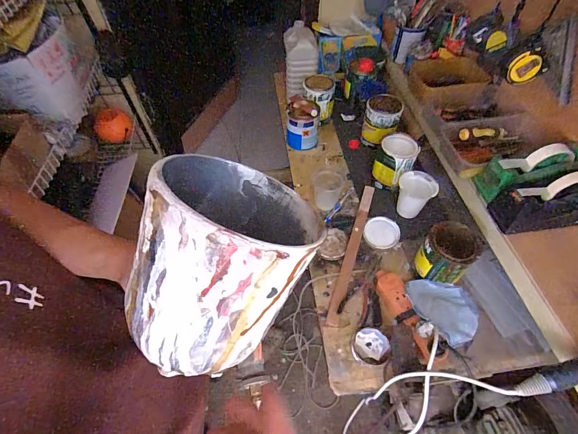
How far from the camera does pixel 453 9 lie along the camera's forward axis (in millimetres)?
984

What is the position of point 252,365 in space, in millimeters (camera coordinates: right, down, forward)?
(-24, 97, 210)

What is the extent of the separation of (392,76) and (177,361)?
1121 mm

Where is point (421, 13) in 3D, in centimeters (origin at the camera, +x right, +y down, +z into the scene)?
(40.9, -62.7, 99.4)

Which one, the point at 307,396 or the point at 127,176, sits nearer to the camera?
the point at 307,396

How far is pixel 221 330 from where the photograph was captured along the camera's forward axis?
134mm

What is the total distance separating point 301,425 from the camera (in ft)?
3.782

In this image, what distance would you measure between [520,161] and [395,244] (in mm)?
314

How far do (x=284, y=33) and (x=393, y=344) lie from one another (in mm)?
996

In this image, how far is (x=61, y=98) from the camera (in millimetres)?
972

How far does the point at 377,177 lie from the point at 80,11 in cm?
117.5

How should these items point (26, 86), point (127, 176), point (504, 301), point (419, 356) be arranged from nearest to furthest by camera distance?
point (419, 356) → point (504, 301) → point (26, 86) → point (127, 176)

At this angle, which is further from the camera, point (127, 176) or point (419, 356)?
point (127, 176)

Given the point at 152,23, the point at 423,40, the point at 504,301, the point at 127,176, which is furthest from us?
the point at 127,176

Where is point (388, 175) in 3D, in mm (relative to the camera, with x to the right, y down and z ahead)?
(263, -111, 856)

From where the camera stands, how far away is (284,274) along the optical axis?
13.1 centimetres

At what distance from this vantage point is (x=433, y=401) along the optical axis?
0.869 metres

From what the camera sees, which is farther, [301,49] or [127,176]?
[127,176]

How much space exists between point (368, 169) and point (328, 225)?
23.0cm

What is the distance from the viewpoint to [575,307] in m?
0.569

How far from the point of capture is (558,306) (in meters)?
0.585

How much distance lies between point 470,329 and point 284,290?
69.9cm

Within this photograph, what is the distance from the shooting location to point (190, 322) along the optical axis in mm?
131
